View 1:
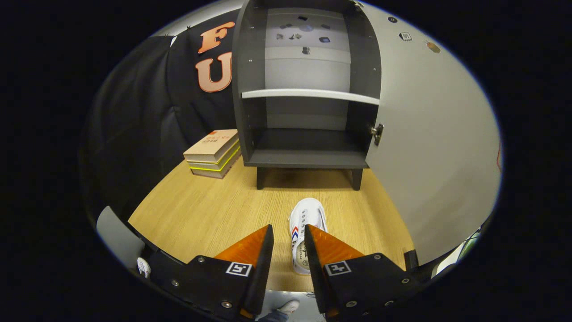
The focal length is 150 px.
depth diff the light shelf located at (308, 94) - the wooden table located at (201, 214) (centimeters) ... -6.5
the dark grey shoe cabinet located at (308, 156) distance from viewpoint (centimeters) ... 38.4
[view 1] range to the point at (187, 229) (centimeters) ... 28.8
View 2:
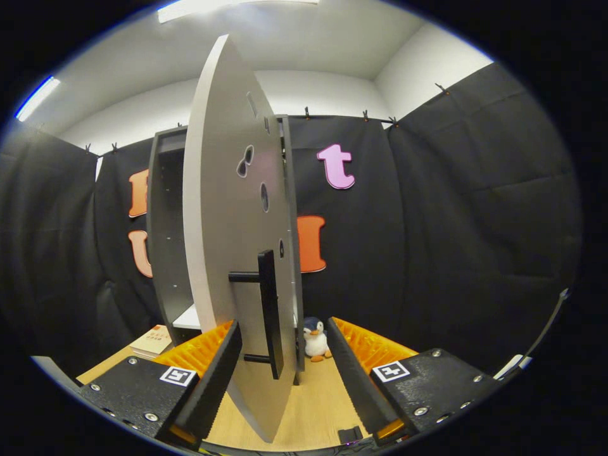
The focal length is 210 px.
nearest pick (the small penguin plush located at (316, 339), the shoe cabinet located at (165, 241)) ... shoe cabinet
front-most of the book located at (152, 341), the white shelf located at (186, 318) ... white shelf
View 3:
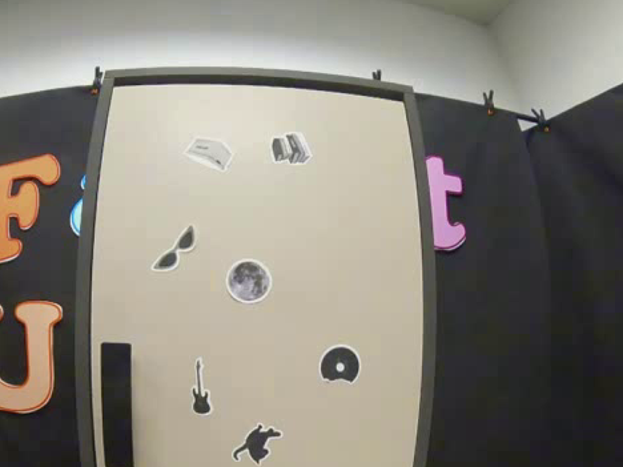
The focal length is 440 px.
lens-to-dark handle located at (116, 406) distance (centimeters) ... 34.1
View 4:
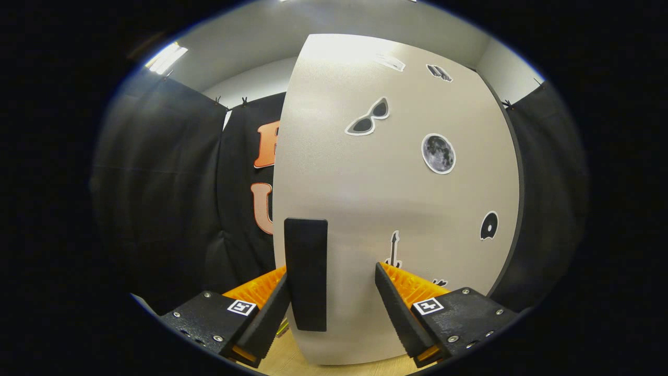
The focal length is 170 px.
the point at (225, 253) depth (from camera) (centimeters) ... 74.9
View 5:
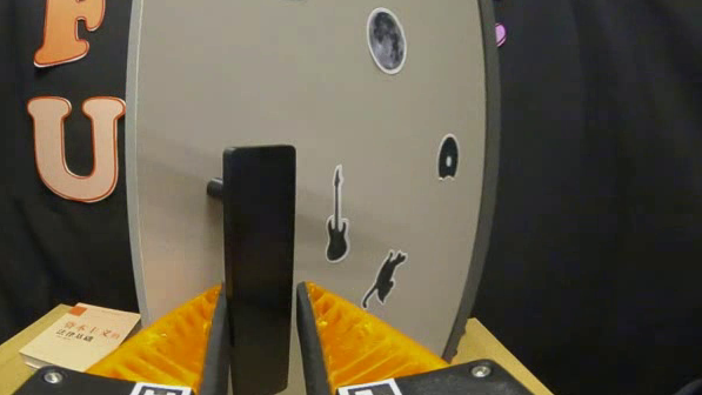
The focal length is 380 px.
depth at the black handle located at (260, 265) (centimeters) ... 14.6
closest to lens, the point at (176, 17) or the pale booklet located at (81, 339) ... point at (176, 17)
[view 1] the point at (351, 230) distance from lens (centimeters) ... 28.8
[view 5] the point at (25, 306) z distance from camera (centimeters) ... 75.7
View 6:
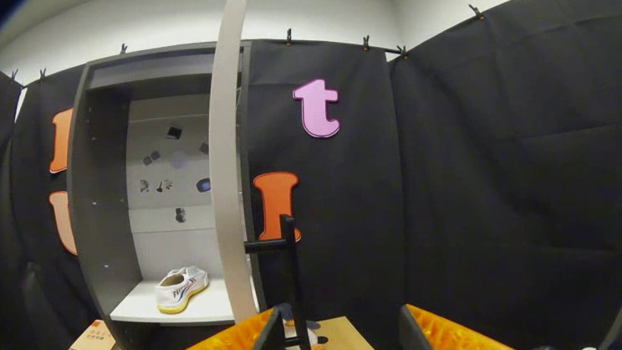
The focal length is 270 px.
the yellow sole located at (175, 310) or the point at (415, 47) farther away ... point at (415, 47)
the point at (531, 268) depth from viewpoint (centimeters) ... 51.7
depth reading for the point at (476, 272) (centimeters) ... 70.0
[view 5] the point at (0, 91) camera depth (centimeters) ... 64.7
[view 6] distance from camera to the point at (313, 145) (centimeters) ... 97.8
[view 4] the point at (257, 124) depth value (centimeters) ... 83.8
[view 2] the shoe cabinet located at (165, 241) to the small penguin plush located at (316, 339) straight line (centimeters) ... 61.7
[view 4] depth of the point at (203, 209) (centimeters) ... 71.9
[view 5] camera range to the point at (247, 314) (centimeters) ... 14.5
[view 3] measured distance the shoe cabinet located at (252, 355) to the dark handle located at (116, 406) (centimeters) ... 14.2
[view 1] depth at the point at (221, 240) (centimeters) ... 27.3
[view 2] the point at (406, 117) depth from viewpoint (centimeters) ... 83.0
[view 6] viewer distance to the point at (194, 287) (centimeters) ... 53.5
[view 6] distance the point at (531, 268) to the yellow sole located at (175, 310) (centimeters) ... 86.4
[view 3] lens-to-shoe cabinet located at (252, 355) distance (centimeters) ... 39.8
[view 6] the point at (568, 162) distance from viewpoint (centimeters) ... 43.4
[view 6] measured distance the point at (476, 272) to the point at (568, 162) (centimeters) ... 48.8
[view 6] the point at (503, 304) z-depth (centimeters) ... 57.6
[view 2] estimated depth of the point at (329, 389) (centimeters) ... 42.6
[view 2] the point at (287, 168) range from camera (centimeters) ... 46.5
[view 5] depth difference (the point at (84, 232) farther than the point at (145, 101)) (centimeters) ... 63.9
